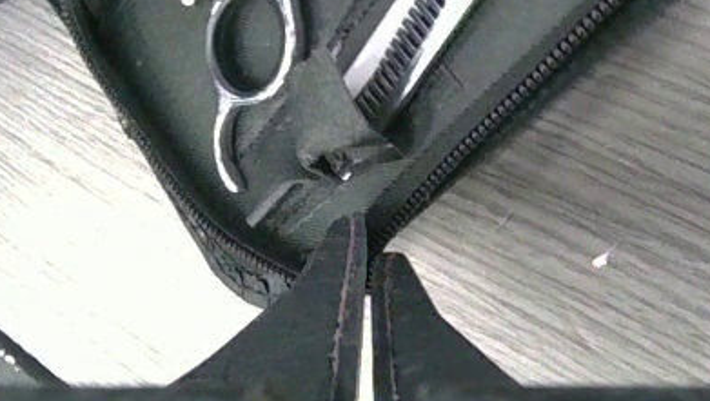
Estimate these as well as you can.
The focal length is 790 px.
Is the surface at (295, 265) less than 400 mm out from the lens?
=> yes
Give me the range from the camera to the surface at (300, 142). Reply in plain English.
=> I'd say 169 mm.
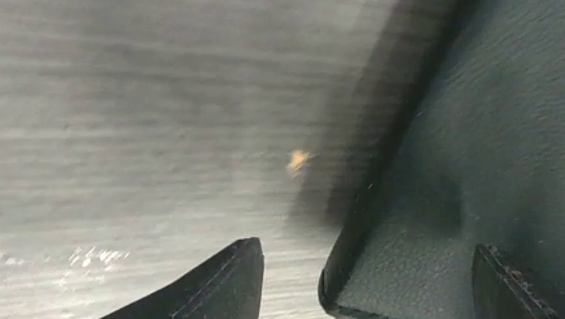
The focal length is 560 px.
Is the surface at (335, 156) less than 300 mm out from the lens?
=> yes
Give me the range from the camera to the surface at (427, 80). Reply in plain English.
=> I'd say 164 mm.
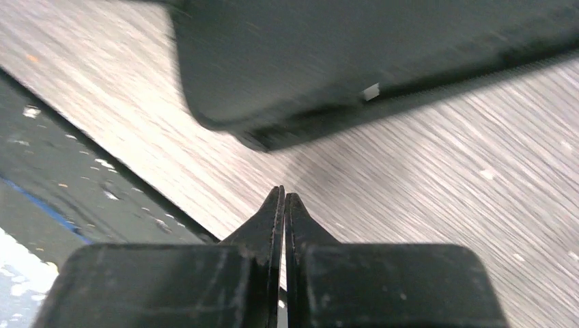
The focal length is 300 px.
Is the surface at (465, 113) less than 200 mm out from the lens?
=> yes
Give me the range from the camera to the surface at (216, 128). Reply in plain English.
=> I'd say 163 mm.
